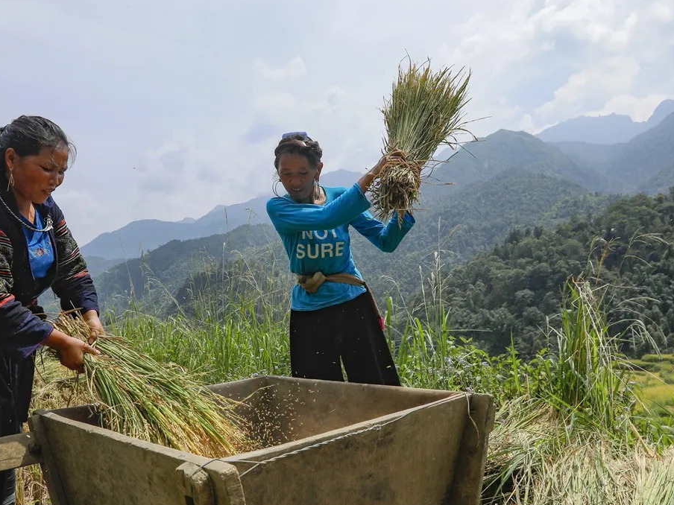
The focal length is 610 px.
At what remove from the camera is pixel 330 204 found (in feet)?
8.39

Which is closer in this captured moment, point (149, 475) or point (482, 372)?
point (149, 475)

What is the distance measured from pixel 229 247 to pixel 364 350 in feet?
9.70

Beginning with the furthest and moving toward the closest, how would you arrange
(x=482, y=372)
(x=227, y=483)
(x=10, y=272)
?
(x=482, y=372) > (x=10, y=272) > (x=227, y=483)

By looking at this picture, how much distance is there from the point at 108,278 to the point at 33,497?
35.0 ft

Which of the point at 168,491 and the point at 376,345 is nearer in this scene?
the point at 168,491

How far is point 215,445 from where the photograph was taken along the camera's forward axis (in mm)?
1991

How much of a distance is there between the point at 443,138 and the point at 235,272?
273 cm

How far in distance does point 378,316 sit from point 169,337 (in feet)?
7.93

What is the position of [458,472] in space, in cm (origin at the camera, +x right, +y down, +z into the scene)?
(39, 72, 200)

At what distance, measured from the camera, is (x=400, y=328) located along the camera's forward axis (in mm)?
4640

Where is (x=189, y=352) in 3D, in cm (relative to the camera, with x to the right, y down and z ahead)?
(-115, 78, 462)

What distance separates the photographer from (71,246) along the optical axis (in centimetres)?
237

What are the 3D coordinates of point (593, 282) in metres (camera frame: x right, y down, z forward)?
(1.74, 0.21, 4.27)

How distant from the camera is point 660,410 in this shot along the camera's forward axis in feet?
10.8

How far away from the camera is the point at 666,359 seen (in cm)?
388

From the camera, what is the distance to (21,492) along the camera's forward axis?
2781mm

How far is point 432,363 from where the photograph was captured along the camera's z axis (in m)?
4.05

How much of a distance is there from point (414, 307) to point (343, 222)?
191 centimetres

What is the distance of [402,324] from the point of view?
4.63 metres

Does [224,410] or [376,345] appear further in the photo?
[376,345]

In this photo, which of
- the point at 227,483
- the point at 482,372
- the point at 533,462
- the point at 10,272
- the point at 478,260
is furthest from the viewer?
the point at 478,260

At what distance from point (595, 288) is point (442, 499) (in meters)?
1.99
